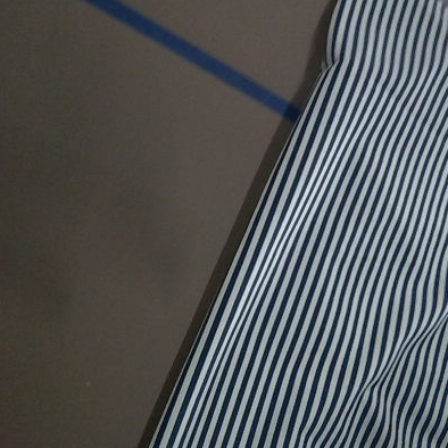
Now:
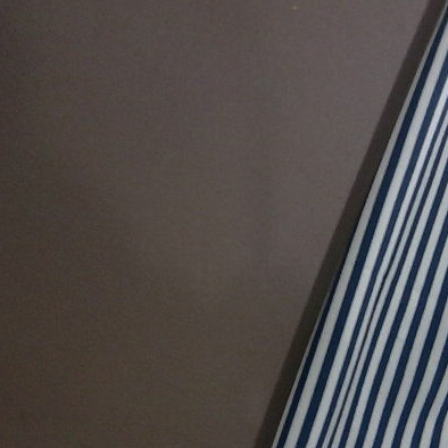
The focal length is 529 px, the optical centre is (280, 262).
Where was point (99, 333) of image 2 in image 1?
out of view
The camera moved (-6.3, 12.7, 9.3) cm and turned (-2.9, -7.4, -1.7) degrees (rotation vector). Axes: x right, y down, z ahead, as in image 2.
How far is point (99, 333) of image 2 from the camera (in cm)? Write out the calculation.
Same point in image 1: out of view, so can't triangulate
Depth by eye ≈ 15.9 cm
